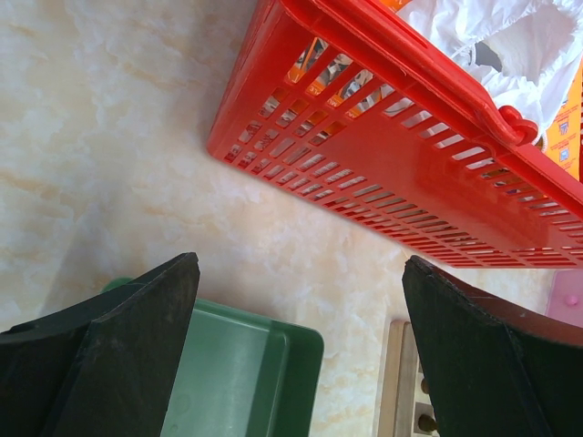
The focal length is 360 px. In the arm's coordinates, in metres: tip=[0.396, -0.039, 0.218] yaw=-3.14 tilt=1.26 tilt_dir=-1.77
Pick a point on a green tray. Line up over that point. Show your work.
Green tray: at (246, 382)
Going straight down, the gripper lands at: (180, 305)
Gap right in the picture: about 0.068 m
Gap up in the picture: about -0.066 m
Picture right, in the arm's axes = (cos(yaw), sin(yaw)) = (cos(-3.14), sin(-3.14)) = (-1.000, -0.002)
Picture up, in the arm's axes = (-sin(yaw), cos(yaw)) = (0.002, -1.000)
Move = gap right * picture right + gap up * picture up = 0.068 * (-1.000, -0.002) + (-0.066) * (0.002, -1.000) = (-0.068, 0.066) m
New position = tip + move = (0.396, -0.039) + (-0.068, 0.066) = (0.328, 0.027) m
Distance to move = sqrt((-0.068)^2 + 0.066^2) = 0.095 m
Lined up before the move (within 0.02 m)? 0.095 >= 0.02, so no
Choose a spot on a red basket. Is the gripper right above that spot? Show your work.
Red basket: at (442, 173)
Going straight down, the gripper lands at: (180, 305)
Gap right in the picture: about 0.142 m
Gap up in the picture: about 0.090 m
Picture right, in the arm's axes = (cos(yaw), sin(yaw)) = (cos(-3.14), sin(-3.14)) = (-1.000, -0.002)
Picture up, in the arm's axes = (-sin(yaw), cos(yaw)) = (0.002, -1.000)
Move = gap right * picture right + gap up * picture up = 0.142 * (-1.000, -0.002) + 0.090 * (0.002, -1.000) = (-0.142, -0.090) m
New position = tip + move = (0.396, -0.039) + (-0.142, -0.090) = (0.254, -0.129) m
Distance to move = sqrt((-0.142)^2 + (-0.090)^2) = 0.168 m
Lined up (within 0.02 m)? 0.168 >= 0.02, so no
